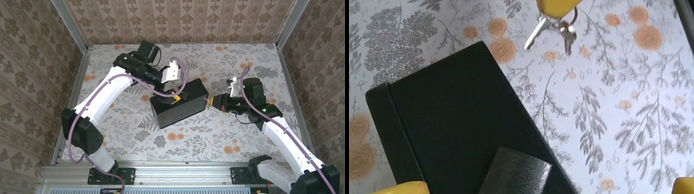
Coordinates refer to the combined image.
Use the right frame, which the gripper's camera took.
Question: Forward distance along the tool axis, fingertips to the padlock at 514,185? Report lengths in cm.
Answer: Approximately 4.9 cm.

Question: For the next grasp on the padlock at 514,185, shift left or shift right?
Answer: Left.

